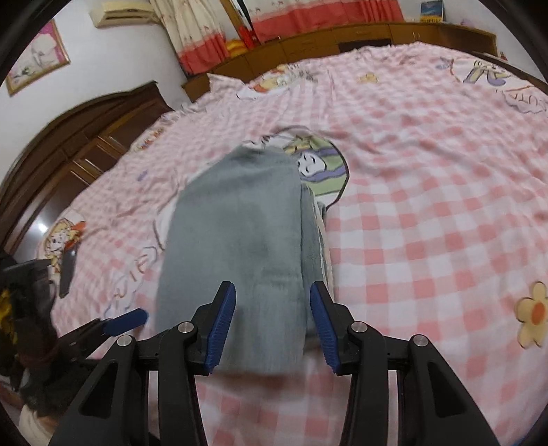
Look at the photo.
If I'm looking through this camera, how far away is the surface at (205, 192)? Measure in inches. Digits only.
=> 8.2
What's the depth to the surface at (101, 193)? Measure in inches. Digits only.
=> 23.8
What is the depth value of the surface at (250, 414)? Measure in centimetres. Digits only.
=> 11.0
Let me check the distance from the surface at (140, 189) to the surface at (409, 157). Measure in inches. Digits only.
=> 23.2
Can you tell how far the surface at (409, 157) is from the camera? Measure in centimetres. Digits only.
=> 21.0
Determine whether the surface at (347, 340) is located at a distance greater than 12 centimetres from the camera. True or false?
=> false
